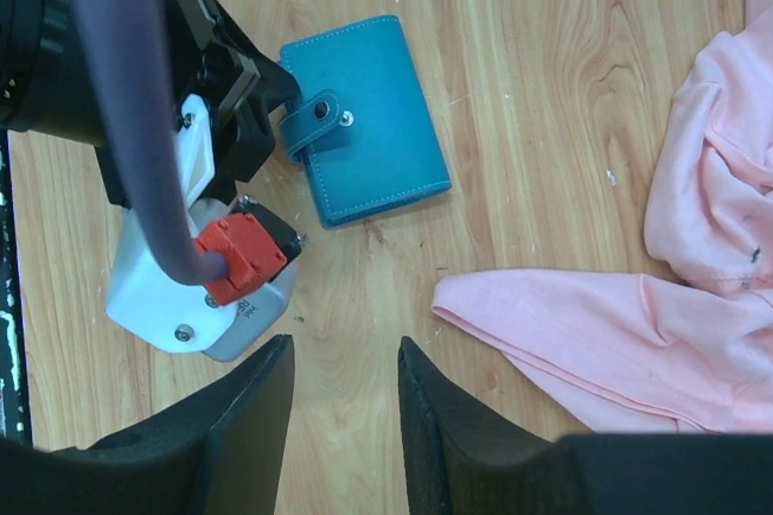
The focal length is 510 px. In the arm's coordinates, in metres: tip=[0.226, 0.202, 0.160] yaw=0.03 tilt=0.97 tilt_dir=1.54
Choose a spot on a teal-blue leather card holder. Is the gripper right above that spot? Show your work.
Teal-blue leather card holder: at (357, 133)
Where the gripper would land: (329, 341)
Offset right in the image ≈ 0.013 m
Offset up in the image ≈ 0.115 m
Image right, in the arm's axes = (cos(yaw), sin(yaw)) = (cos(0.03), sin(0.03)) = (1.000, 0.030)
Image up, in the arm's axes = (-sin(yaw), cos(yaw)) = (-0.030, 1.000)
Move = offset right · image right + offset up · image up = 0.013 · (1.000, 0.030) + 0.115 · (-0.030, 1.000) = (0.010, 0.115) m
New position = tip + move = (0.226, 0.202) + (0.010, 0.115) = (0.236, 0.317) m
Length of the move = √(0.010² + 0.115²) = 0.115 m
Lined up (within 0.02 m)? 0.115 ≥ 0.02, so no
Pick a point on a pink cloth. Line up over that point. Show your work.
Pink cloth: at (730, 353)
Where the gripper would land: (329, 341)
Offset right in the image ≈ 0.206 m
Offset up in the image ≈ -0.005 m
Image right, in the arm's axes = (cos(yaw), sin(yaw)) = (cos(0.03), sin(0.03)) = (1.000, 0.030)
Image up, in the arm's axes = (-sin(yaw), cos(yaw)) = (-0.030, 1.000)
Move = offset right · image right + offset up · image up = 0.206 · (1.000, 0.030) + (-0.005) · (-0.030, 1.000) = (0.206, 0.001) m
New position = tip + move = (0.226, 0.202) + (0.206, 0.001) = (0.432, 0.203) m
Length of the move = √(0.206² + 0.001²) = 0.206 m
Lined up before the move (within 0.02 m)? 0.206 ≥ 0.02, so no
